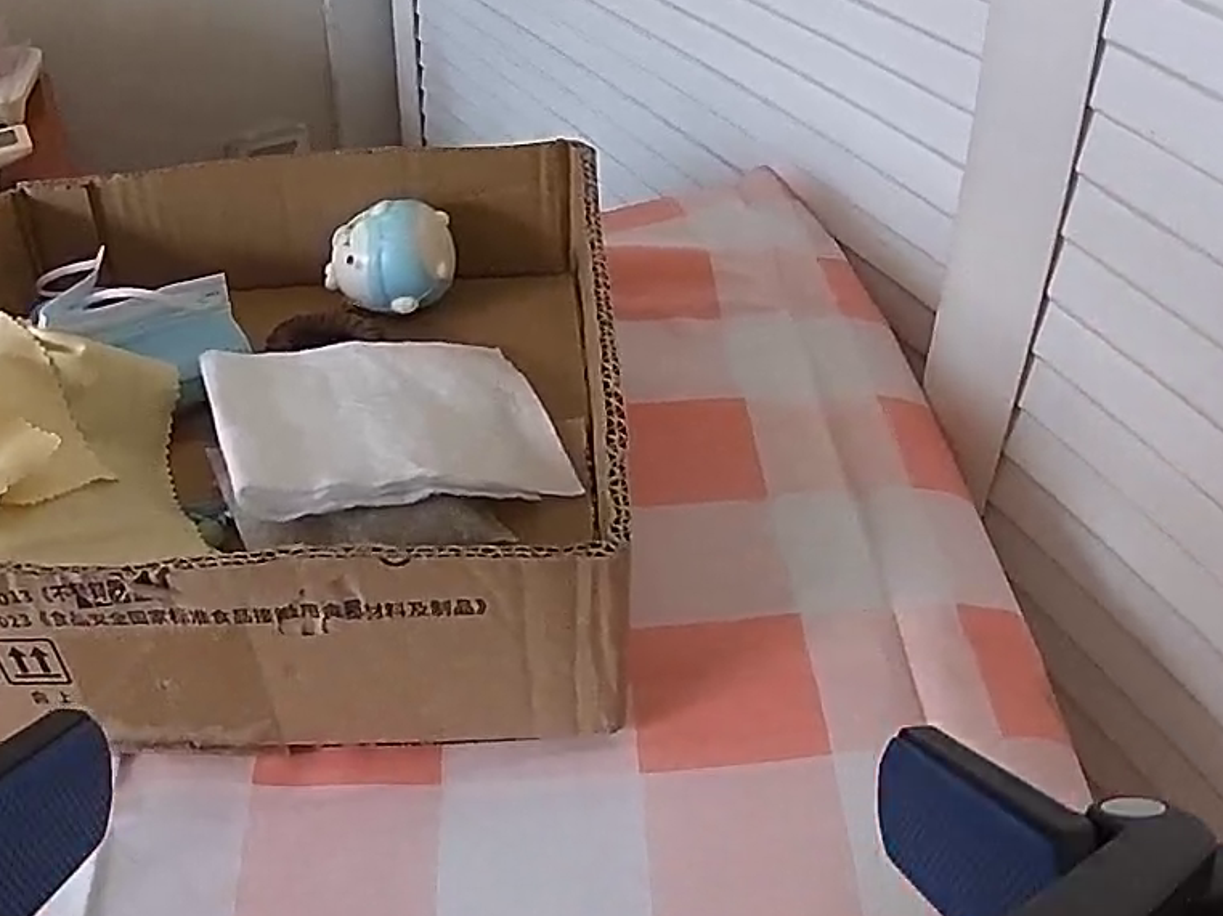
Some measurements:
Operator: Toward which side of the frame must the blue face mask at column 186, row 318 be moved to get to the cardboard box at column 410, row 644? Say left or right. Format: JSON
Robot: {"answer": "right"}
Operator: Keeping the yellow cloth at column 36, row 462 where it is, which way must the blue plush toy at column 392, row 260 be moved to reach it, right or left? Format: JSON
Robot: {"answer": "left"}
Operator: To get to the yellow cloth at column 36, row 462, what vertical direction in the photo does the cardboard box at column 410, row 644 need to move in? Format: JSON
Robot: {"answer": "up"}
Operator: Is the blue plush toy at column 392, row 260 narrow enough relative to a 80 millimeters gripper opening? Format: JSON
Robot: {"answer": true}
